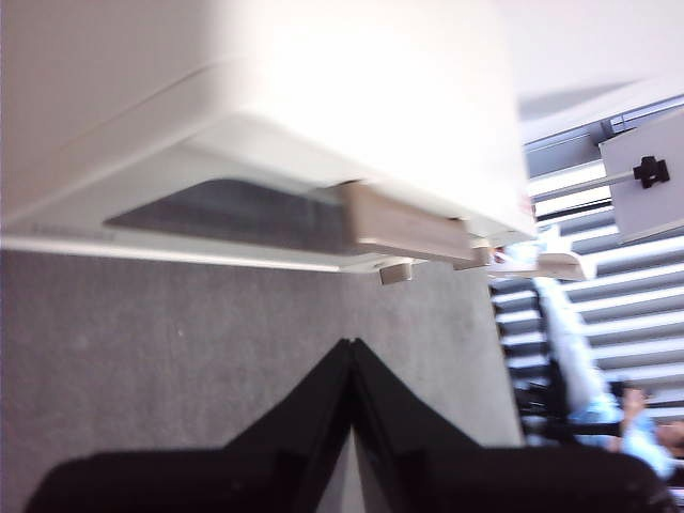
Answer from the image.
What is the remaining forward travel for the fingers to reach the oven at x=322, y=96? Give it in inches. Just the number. 2.5
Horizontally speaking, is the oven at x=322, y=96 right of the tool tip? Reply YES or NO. NO
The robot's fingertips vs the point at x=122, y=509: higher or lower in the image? higher
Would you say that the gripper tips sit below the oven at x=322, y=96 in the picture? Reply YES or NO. YES
